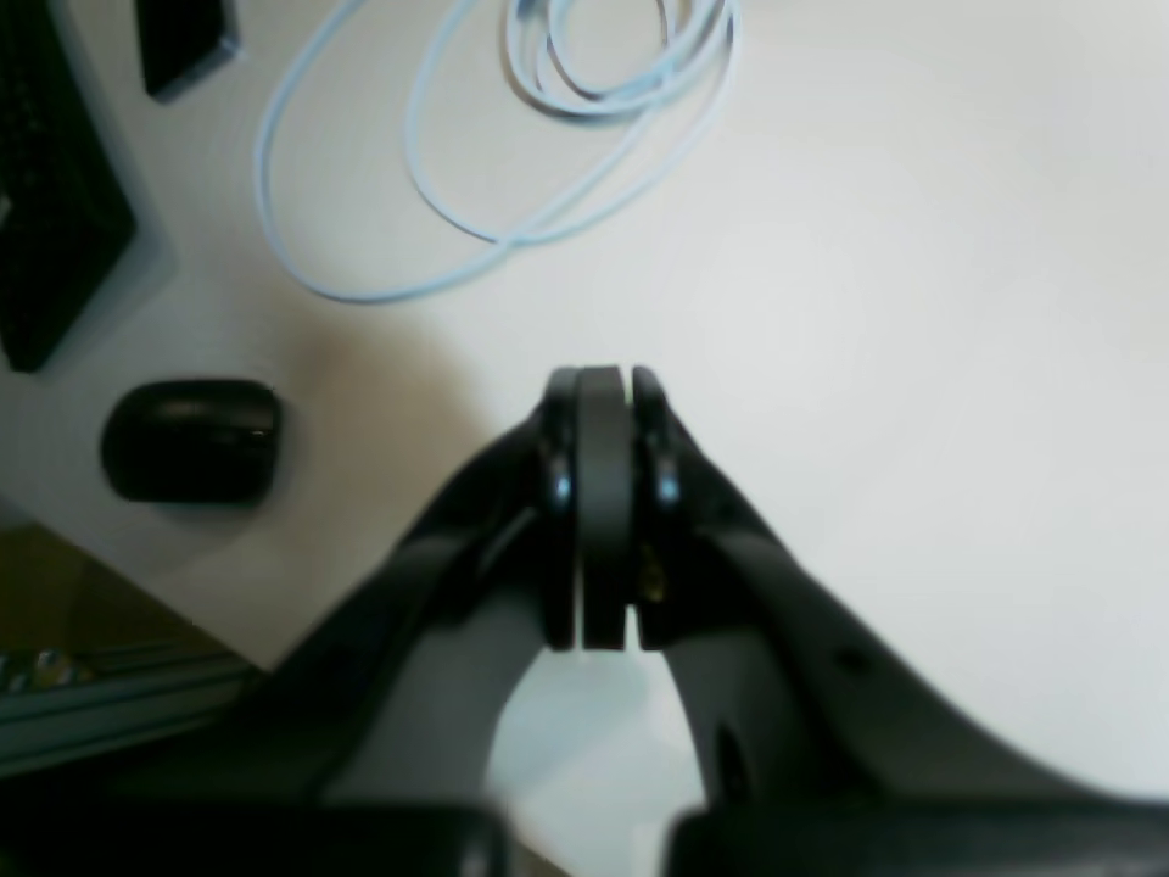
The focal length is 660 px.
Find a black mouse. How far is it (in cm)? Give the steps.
Pixel: (191, 440)
Endpoints: (188, 504), (194, 380)
Size in pixels = √((194 - 188)² + (504 - 380)²) = 124 px
True size ≈ 6.2 cm
Depth = focal length · true size / size in pixels = 660 · 6.2 / 124 = 33.0 cm
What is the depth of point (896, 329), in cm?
22.9
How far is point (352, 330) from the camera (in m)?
0.34
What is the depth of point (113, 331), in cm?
43.0
